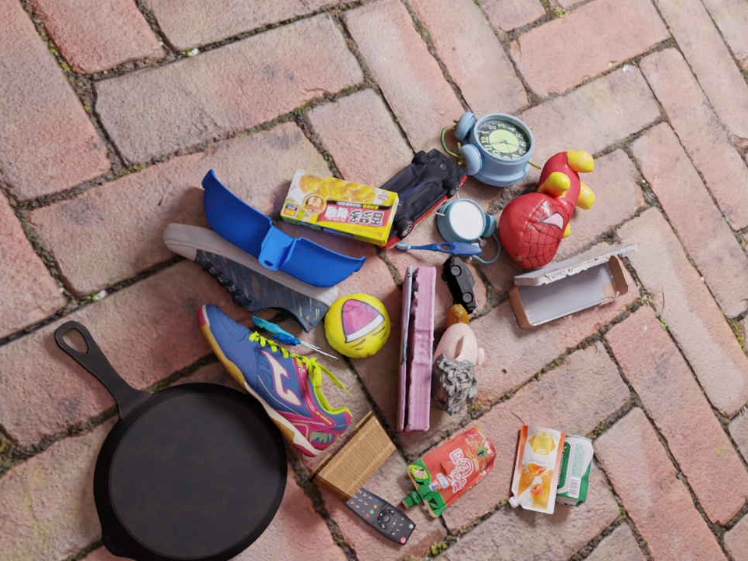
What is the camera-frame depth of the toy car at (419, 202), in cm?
107.4
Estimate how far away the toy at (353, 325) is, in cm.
100.8
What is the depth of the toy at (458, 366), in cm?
102.6
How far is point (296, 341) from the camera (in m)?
0.93
